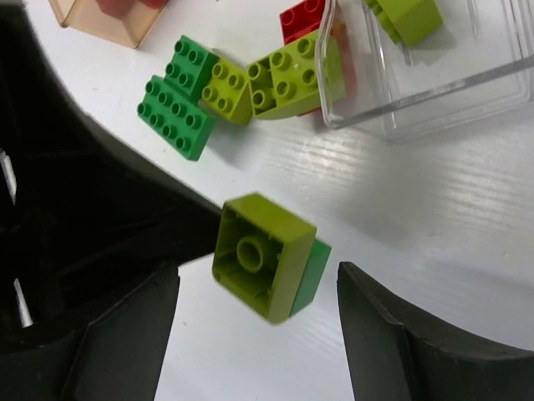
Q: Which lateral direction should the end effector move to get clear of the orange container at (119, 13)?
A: right
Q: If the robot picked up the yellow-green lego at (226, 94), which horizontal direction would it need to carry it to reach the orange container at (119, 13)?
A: left
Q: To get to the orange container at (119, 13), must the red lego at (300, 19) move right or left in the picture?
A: left
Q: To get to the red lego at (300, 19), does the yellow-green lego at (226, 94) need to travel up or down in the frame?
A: up
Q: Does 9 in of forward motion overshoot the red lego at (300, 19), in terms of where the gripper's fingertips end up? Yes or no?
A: yes
